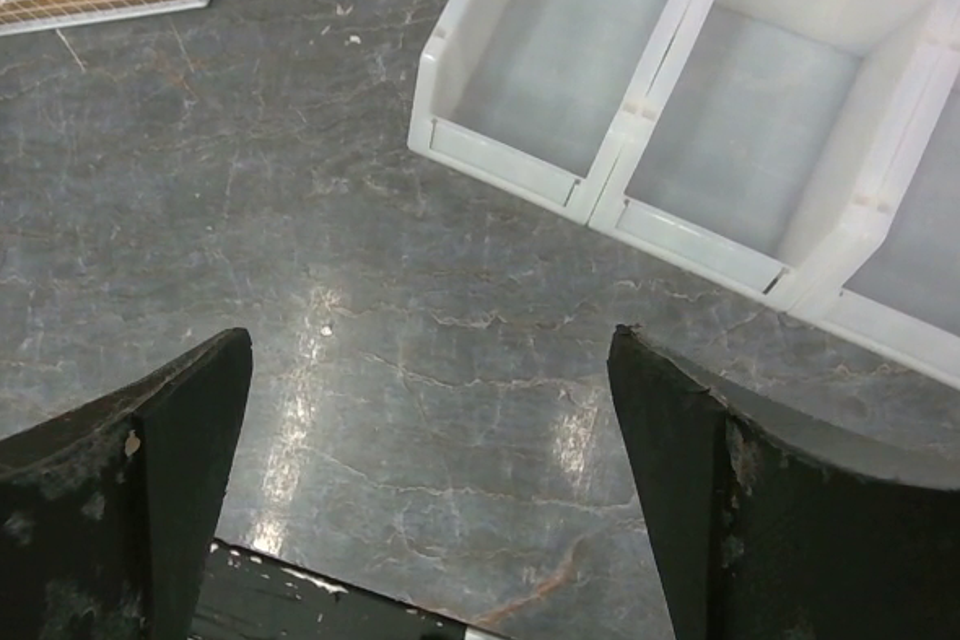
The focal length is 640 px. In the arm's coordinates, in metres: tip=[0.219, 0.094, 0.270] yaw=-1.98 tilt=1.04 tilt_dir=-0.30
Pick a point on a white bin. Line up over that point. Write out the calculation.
White bin: at (549, 41)
Spot straight below the gripper: (500, 355)
Offset right in the image ≈ 0.038 m
Offset up in the image ≈ 0.205 m
Image right, in the arm's axes = (cos(yaw), sin(yaw)) = (cos(-1.98), sin(-1.98)) = (-0.398, -0.917)
Image up, in the arm's axes = (-sin(yaw), cos(yaw)) = (0.917, -0.398)
Move = offset right × image right + offset up × image up = 0.038 × (-0.398, -0.917) + 0.205 × (0.917, -0.398) = (0.173, -0.116) m
New position = tip + move = (0.219, 0.094) + (0.173, -0.116) = (0.392, -0.022) m
Distance to move = √(0.173² + (-0.116)²) = 0.208 m
Lined up before moving (within 0.02 m)? 0.208 ≥ 0.02, so no
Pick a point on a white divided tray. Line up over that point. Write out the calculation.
White divided tray: at (705, 65)
Spot straight below the gripper: (500, 355)
Offset right in the image ≈ 0.134 m
Offset up in the image ≈ 0.180 m
Image right, in the arm's axes = (cos(yaw), sin(yaw)) = (cos(-1.98), sin(-1.98)) = (-0.398, -0.917)
Image up, in the arm's axes = (-sin(yaw), cos(yaw)) = (0.917, -0.398)
Move = offset right × image right + offset up × image up = 0.134 × (-0.398, -0.917) + 0.180 × (0.917, -0.398) = (0.112, -0.195) m
New position = tip + move = (0.219, 0.094) + (0.112, -0.195) = (0.331, -0.101) m
Distance to move = √(0.112² + (-0.195)²) = 0.225 m
Lined up before moving (within 0.02 m)? 0.225 ≥ 0.02, so no
